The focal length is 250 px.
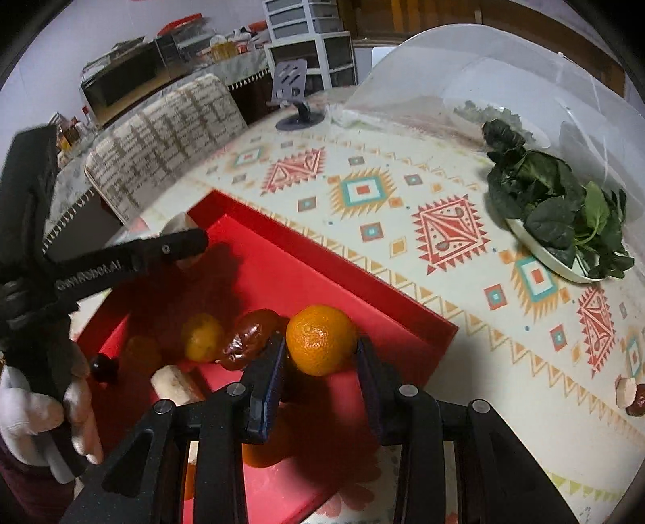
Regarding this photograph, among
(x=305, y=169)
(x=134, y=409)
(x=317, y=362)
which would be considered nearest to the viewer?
(x=317, y=362)

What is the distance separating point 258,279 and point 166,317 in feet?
0.296

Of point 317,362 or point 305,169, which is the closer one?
point 317,362

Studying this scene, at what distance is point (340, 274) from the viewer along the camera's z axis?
15.8 centimetres

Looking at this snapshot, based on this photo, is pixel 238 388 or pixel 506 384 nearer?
pixel 238 388

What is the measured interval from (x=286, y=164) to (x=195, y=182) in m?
0.137

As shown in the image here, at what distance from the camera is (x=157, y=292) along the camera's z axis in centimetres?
19.8

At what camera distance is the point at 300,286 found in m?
0.176

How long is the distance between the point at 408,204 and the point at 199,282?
196 millimetres

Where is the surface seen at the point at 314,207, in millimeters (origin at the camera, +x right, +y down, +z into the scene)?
(-4, -65, 223)

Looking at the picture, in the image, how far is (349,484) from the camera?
104mm

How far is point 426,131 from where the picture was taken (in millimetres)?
272

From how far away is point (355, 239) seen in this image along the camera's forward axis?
0.195 m

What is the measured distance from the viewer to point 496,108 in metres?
0.264

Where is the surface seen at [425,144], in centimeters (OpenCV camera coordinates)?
(13.7, -17.3, 26.4)

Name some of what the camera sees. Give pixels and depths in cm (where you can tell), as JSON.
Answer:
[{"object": "plate", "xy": [556, 266]}, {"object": "dark red fruit", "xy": [250, 339], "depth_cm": 13.1}, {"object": "orange", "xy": [321, 345], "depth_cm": 10.7}]

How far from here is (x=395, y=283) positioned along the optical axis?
169 millimetres

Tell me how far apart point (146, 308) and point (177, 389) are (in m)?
0.109
